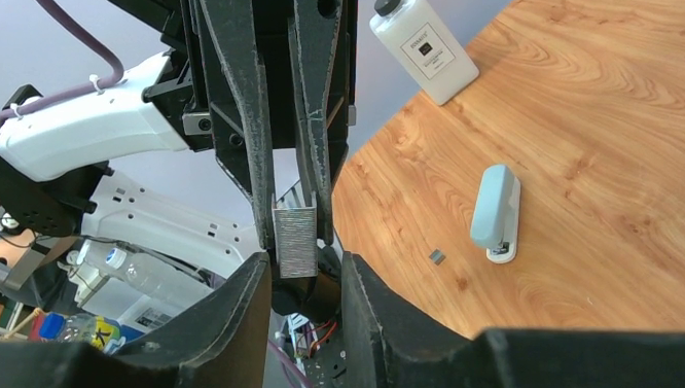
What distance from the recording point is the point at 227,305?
0.094 m

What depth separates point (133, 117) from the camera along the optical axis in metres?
0.312

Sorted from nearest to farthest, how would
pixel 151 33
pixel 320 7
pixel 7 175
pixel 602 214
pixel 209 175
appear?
pixel 320 7 < pixel 7 175 < pixel 602 214 < pixel 151 33 < pixel 209 175

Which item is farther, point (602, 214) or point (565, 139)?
point (565, 139)

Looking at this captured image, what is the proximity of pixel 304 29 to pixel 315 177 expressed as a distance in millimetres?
52

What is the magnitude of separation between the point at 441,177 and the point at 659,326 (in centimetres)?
29.8

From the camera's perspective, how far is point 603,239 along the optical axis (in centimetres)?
42.5

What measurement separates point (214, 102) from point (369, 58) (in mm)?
609

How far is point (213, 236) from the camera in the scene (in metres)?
0.484

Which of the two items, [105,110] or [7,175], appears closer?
[105,110]

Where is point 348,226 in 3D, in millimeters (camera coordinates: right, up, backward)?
(7, -51, -683)

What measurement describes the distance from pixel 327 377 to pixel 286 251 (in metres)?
0.459

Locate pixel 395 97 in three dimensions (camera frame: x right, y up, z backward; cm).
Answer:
(9.1, 17.0, -79.7)

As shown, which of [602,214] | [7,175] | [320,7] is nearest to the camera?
[320,7]

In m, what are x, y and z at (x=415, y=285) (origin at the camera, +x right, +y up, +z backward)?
(0.086, -0.111, -0.538)

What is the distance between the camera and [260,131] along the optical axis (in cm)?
13.9

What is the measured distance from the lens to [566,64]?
566mm

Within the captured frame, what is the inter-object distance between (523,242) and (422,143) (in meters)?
0.242

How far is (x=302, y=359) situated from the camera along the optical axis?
1.927 feet

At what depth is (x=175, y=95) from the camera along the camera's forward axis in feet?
0.944

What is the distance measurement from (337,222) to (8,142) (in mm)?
462

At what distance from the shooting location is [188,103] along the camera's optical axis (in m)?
0.290

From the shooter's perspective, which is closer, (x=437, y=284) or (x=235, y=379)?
(x=235, y=379)
